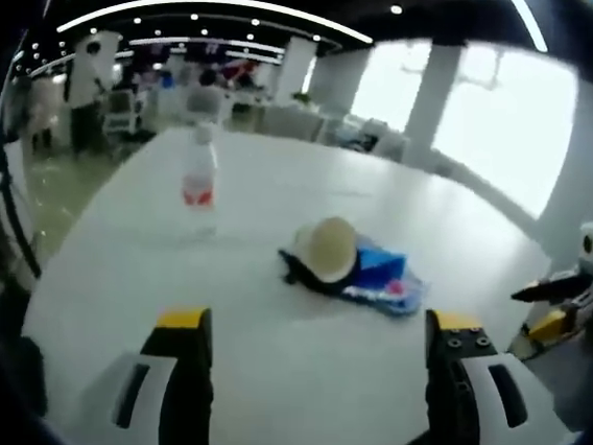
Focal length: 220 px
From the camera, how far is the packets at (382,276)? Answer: 31.5 cm from the camera.
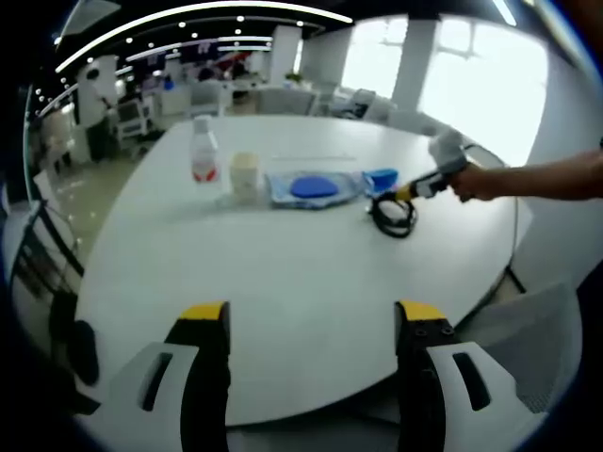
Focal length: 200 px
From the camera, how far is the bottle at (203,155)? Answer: 28.4 cm from the camera.
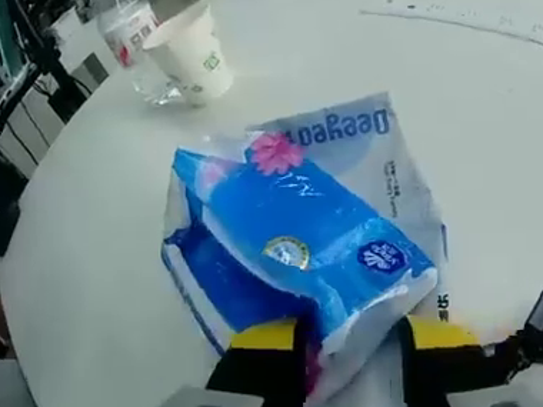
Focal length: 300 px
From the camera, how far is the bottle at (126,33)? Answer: 25.1 cm from the camera.
